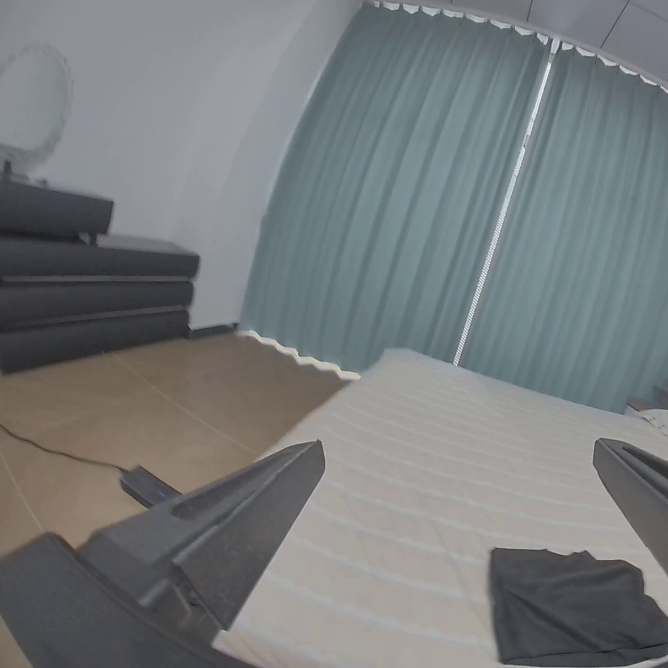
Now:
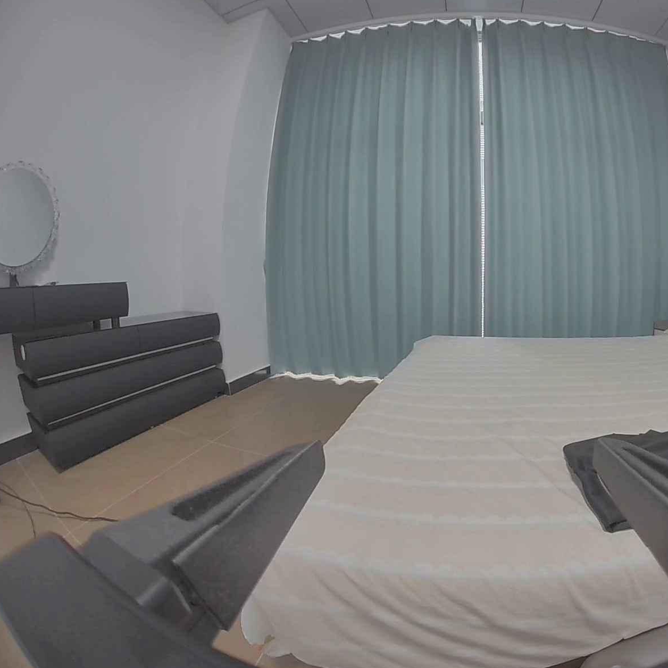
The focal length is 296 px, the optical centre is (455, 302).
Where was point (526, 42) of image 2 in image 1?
[595, 80]
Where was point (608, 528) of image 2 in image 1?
[502, 660]
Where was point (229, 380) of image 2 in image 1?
[193, 326]
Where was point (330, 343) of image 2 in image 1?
[303, 319]
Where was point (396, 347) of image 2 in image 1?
[367, 343]
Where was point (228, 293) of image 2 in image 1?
[216, 237]
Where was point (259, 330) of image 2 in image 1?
[238, 283]
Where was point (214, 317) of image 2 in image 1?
[195, 259]
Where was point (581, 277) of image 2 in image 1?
[572, 332]
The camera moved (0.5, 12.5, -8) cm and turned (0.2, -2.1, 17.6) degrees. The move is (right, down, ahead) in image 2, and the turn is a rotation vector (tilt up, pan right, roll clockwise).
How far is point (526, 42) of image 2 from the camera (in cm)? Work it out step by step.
Match in image 1: (595, 80)
Lens distortion: too large to triangulate
Depth by eye ≈ 180.5 cm
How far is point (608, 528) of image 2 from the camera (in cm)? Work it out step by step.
Match in image 1: (502, 660)
Lens distortion: too large to triangulate
Depth by eye ≈ 29.4 cm
